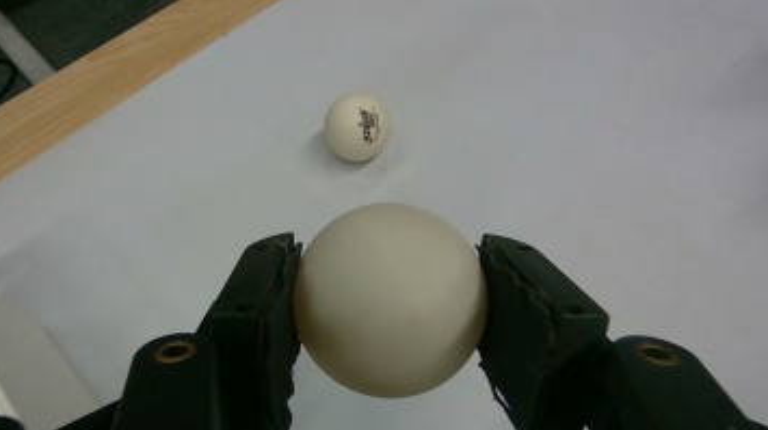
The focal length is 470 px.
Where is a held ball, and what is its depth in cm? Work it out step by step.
Position in the image: (388, 301)
Endpoints: (295, 300), (485, 300)
Apparent span = 485 - 295 = 190 px
Actual span: about 3.7 cm
Depth = focal length * actual span / apparent span = 470 * 3.7 / 190 = 9.2 cm
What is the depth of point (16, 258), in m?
0.28
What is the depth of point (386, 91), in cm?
32.7
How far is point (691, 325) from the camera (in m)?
0.24
